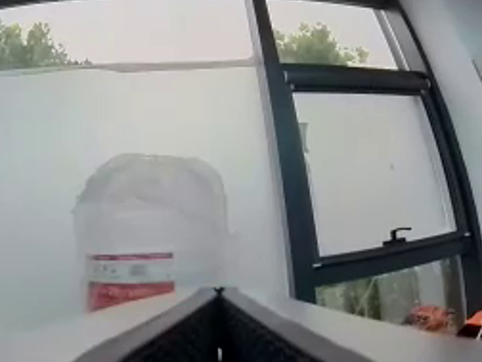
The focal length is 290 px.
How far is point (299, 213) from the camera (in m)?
1.01
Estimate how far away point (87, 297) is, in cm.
41.4
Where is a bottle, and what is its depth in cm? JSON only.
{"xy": [150, 230], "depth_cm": 41.1}
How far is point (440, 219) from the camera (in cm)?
110.2
